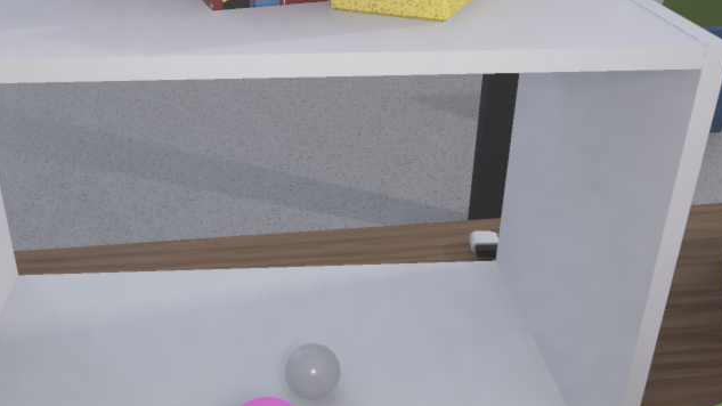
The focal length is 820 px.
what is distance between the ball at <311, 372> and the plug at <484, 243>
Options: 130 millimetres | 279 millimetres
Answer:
279 millimetres
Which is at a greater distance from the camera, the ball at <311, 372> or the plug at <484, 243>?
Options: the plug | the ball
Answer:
the plug
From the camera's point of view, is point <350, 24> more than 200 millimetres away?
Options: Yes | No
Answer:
Yes
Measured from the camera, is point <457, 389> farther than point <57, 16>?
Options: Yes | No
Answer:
Yes
